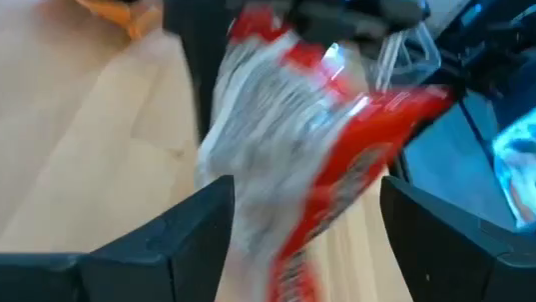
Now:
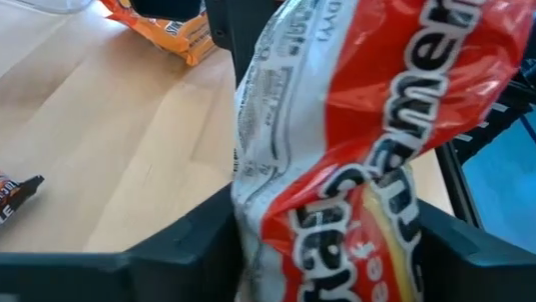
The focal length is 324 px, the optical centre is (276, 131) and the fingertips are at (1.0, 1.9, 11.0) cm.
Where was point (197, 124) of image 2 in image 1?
[139, 100]
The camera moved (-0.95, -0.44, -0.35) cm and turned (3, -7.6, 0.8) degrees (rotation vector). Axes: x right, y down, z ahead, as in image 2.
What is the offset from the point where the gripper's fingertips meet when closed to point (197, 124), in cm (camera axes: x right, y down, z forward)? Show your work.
In image 1: (139, 100)
Lens distortion: small
Corrected for the turn = (139, 100) rotated by (-3, 7.6, -0.8) degrees = (187, 120)
Disparity in x = 187 − 197 = -10 px
Pixels from centre = 187 − 276 = -89 px
Depth = (focal length × move right − pixels from centre × move ahead) / disparity = (324 × (-0.95) − (-89) × (-0.35)) / (-10) = (-307.8 − 31.15) / (-10) = -338.95 / (-10) = 33.9 cm
Right of the camera = (x − centre x) × depth / focal length = (197 − 276) × 33.9 / 324 = -8.3 cm
Down from the camera = (y − centre y) × depth / focal length = (124 − 131) × 33.9 / 324 = -0.7 cm
Offset = (right, down, depth) − fingertips = (-8.3, -0.7, 33.9) − (1.0, 1.9, 11.0) = (-9.3, -2.6, 22.9) cm
Would the fingertips close on that exact spot? no
